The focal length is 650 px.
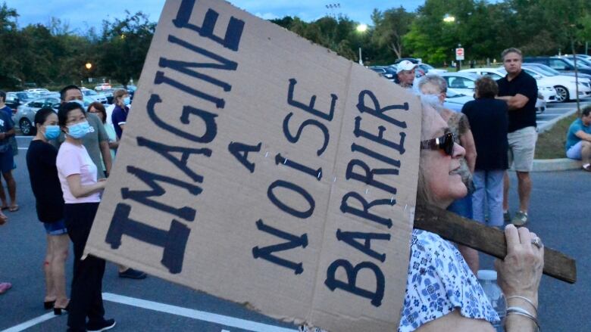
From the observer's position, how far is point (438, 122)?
202 centimetres

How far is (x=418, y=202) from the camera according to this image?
190 cm

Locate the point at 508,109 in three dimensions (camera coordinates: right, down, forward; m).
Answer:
(2.44, -0.65, 7.38)

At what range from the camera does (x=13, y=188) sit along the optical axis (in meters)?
10.0

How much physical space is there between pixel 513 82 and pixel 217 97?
6398mm

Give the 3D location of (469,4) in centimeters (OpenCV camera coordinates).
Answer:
(1086, -1012, 4028)

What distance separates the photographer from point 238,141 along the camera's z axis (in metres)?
1.66

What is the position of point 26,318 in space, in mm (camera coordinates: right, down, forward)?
(-2277, 1297, 5469)

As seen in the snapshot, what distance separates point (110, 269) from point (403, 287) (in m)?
5.47

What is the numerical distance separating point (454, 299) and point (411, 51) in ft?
186

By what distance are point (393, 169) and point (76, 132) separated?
3400 millimetres

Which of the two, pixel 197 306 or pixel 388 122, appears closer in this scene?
pixel 388 122

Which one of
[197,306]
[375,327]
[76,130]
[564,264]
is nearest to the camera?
[375,327]

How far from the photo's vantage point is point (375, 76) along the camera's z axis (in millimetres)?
1905

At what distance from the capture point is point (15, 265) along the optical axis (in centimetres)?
709

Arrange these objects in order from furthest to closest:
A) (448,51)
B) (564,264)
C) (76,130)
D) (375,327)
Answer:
(448,51) → (76,130) → (564,264) → (375,327)

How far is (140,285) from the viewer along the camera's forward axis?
6113 mm

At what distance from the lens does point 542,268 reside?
1.97 metres

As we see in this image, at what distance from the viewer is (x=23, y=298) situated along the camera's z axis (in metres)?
5.99

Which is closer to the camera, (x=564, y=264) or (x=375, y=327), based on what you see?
(x=375, y=327)

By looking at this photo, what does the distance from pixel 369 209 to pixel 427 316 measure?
33cm

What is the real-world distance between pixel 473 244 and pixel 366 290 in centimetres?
39
